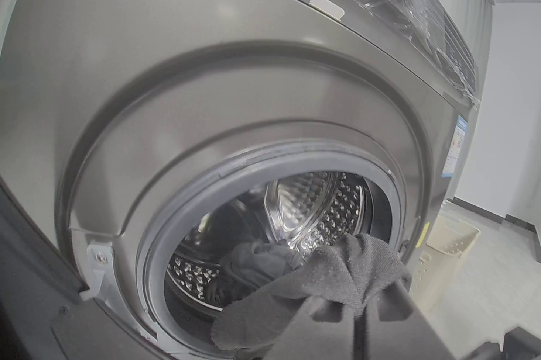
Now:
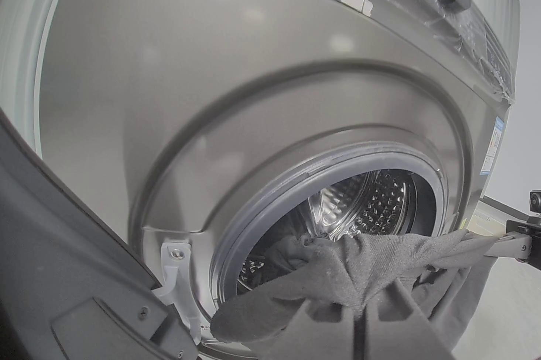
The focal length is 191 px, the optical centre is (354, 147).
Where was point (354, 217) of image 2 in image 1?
[316, 222]
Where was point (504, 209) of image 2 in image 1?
[476, 210]
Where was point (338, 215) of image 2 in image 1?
[300, 220]
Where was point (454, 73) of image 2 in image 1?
[404, 65]
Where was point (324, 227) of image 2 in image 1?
[284, 232]
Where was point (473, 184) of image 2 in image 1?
[434, 186]
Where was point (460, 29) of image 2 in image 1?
[411, 16]
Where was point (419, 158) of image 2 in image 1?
[364, 159]
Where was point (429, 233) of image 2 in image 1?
[388, 238]
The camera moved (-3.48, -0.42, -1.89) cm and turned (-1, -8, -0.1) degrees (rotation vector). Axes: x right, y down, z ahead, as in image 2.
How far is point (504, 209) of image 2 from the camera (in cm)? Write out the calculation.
In image 1: (476, 210)
Lens distortion: too large to triangulate
Depth ≈ 186.3 cm
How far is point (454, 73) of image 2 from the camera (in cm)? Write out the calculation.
In image 1: (404, 65)
Lens distortion: too large to triangulate
Depth ≈ 18.5 cm
